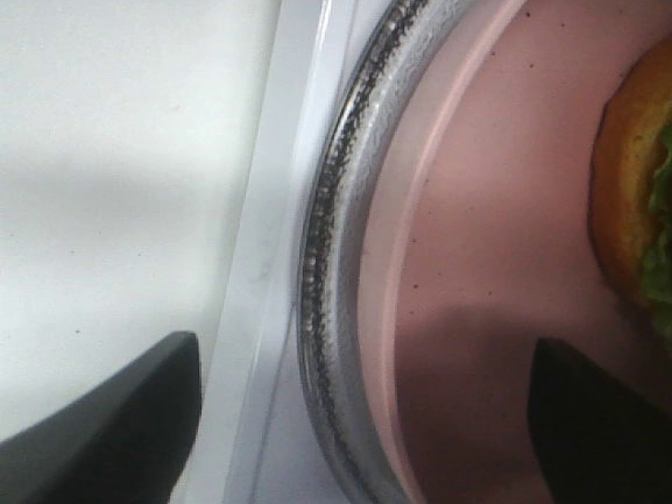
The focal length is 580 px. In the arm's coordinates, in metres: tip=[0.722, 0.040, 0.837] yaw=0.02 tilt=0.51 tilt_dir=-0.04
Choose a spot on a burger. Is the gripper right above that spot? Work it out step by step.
Burger: at (670, 200)
Spot straight below the gripper: (360, 361)
Offset right in the image ≈ 0.097 m
Offset up in the image ≈ 0.020 m
Image right, in the arm's axes = (cos(yaw), sin(yaw)) = (cos(0.02), sin(0.02)) = (1.000, 0.020)
Image up, in the arm's axes = (-sin(yaw), cos(yaw)) = (-0.020, 1.000)
Move = offset right × image right + offset up × image up = 0.097 × (1.000, 0.020) + 0.020 × (-0.020, 1.000) = (0.097, 0.022) m
Target = tip + move = (0.722, 0.040) + (0.097, 0.022) = (0.819, 0.062) m
Length of the move = √(0.097² + 0.022²) = 0.099 m
Lined up (within 0.02 m)? 0.099 ≥ 0.02, so no
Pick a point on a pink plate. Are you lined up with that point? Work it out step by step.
Pink plate: at (501, 260)
Spot straight below the gripper: (360, 361)
Offset right in the image ≈ 0.059 m
Offset up in the image ≈ 0.001 m
Image right, in the arm's axes = (cos(yaw), sin(yaw)) = (cos(0.02), sin(0.02)) = (1.000, 0.020)
Image up, in the arm's axes = (-sin(yaw), cos(yaw)) = (-0.020, 1.000)
Move = offset right × image right + offset up × image up = 0.059 × (1.000, 0.020) + 0.001 × (-0.020, 1.000) = (0.059, 0.002) m
Target = tip + move = (0.722, 0.040) + (0.059, 0.002) = (0.781, 0.042) m
Length of the move = √(0.059² + 0.002²) = 0.059 m
Lined up (within 0.02 m)? 0.059 ≥ 0.02, so no
